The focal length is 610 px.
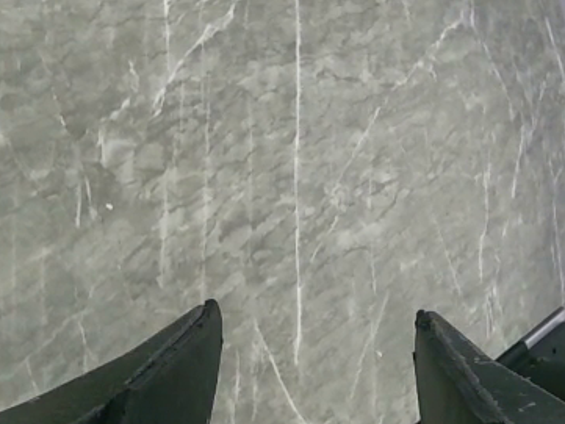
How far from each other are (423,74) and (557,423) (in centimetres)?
51.4

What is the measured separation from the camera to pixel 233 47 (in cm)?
44.8

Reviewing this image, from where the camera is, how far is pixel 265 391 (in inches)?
17.00

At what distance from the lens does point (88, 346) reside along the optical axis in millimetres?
369

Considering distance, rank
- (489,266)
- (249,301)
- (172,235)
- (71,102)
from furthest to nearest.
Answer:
(489,266) → (249,301) → (172,235) → (71,102)

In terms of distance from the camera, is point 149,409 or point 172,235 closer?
point 149,409

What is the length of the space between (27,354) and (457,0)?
1.612ft

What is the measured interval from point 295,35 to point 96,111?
0.171m

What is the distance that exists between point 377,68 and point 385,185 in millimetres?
101

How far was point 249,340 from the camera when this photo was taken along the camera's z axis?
1.407 ft

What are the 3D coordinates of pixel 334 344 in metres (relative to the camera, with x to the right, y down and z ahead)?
(0.040, 0.103, 0.470)

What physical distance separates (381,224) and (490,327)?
0.172 meters

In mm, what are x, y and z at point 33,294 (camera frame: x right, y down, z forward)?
(-139, 47, 356)

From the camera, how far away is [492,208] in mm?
598

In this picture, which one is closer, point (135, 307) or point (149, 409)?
point (149, 409)

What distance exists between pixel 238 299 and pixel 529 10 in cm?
48.3

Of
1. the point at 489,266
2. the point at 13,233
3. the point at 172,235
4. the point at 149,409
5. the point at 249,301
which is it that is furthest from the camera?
the point at 489,266

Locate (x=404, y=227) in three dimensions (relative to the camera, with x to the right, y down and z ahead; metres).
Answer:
(0.106, 0.014, 0.526)

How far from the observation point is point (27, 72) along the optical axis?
0.368 m

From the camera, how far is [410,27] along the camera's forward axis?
0.555 meters

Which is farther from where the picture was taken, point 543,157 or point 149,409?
point 543,157

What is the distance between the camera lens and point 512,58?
641 millimetres

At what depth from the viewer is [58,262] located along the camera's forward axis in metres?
0.366
